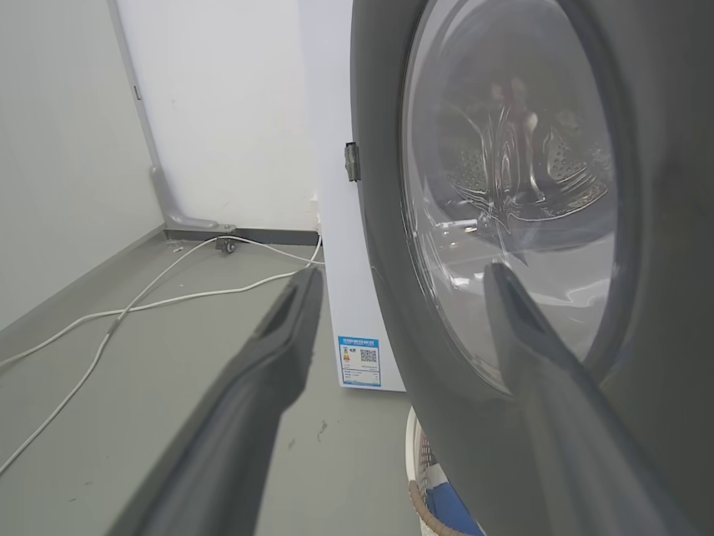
From this vantage point, how far off is the spot at pixel column 141, row 409? A rough figure will do. -> Its depth is about 818 millimetres.
From this vantage point, how far off is the spot at pixel column 58, row 322? A rough figure will do. -> Its depth is about 1054 millimetres.
From this vantage point, how far off is the spot at pixel column 225, row 174? A rough figure will do. -> Its depth is about 1270 millimetres.
From this vantage point, how far off is the spot at pixel column 84, row 141? A rough figure will do. -> Its depth is about 1059 millimetres.
From this vantage point, how far off is the spot at pixel column 144, row 91? A rough figure will do. -> Its depth is about 1186 millimetres.
From this vantage point, how far off is the spot at pixel column 21, row 11? A rough figure will do. -> Its depth is about 864 millimetres.
